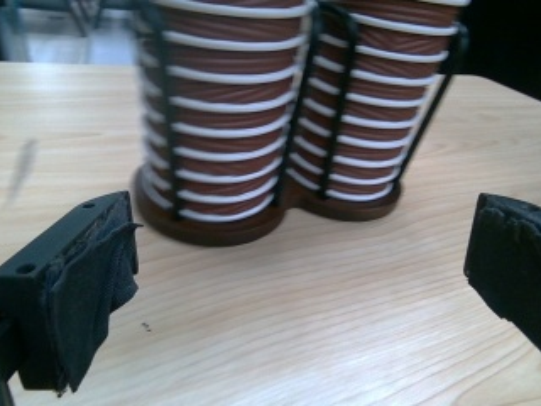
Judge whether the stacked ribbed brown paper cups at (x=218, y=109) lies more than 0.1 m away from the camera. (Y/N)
Y
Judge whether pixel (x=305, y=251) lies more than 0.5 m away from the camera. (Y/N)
N
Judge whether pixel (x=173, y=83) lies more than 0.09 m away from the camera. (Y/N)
Y
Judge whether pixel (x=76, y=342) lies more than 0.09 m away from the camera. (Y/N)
N
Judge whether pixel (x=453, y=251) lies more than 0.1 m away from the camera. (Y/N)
Y
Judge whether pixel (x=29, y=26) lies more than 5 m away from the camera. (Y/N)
N
